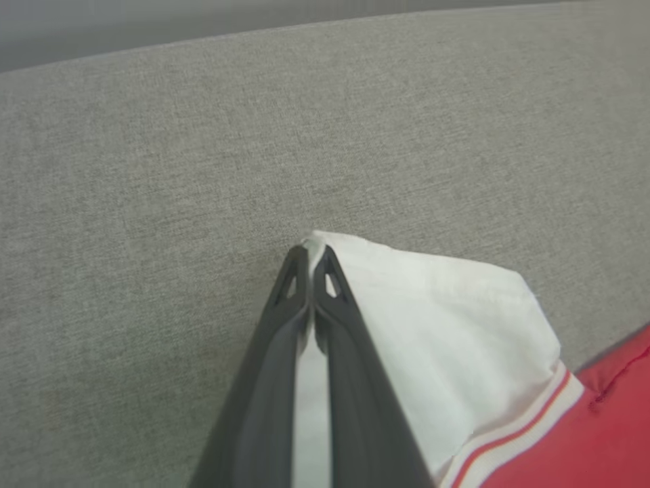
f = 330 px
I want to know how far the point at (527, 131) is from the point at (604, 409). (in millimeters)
148 millimeters
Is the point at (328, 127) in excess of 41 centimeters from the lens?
no
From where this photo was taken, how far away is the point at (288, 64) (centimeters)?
17.4 centimeters
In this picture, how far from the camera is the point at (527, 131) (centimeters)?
19.5 centimeters
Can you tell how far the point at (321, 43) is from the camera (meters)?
0.184 meters
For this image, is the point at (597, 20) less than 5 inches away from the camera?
no
